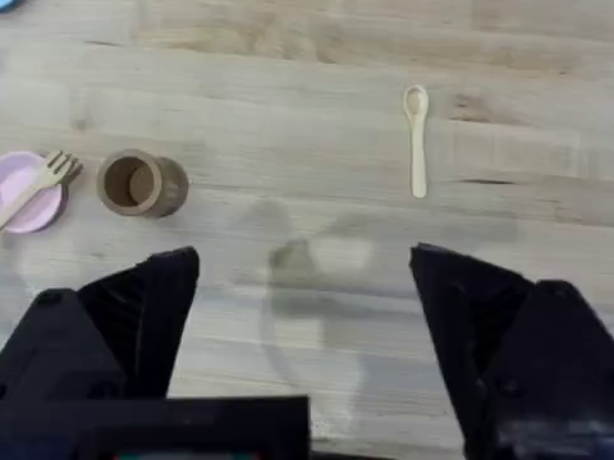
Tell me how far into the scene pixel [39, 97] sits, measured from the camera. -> 46.0 cm
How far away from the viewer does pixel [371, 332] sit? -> 46.0 cm
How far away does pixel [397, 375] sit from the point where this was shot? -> 45.9 cm
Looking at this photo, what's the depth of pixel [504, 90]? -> 46.5 cm
